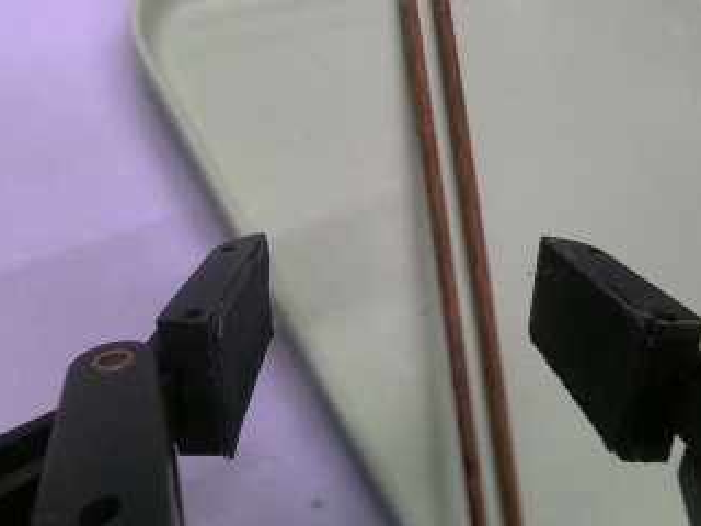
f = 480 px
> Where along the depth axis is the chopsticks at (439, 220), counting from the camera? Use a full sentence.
In camera coordinates, the chopsticks at (439, 220) has a depth of 6.8 in.
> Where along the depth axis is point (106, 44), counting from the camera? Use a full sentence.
In camera coordinates, point (106, 44) has a depth of 6.2 in.
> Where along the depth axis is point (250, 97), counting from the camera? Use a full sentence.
In camera coordinates, point (250, 97) has a depth of 6.4 in.
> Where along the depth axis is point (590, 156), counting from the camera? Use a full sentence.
In camera coordinates, point (590, 156) has a depth of 8.5 in.
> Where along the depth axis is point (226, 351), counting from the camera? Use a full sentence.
In camera coordinates, point (226, 351) has a depth of 2.9 in.
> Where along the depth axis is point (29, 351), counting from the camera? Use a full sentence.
In camera coordinates, point (29, 351) has a depth of 4.8 in.
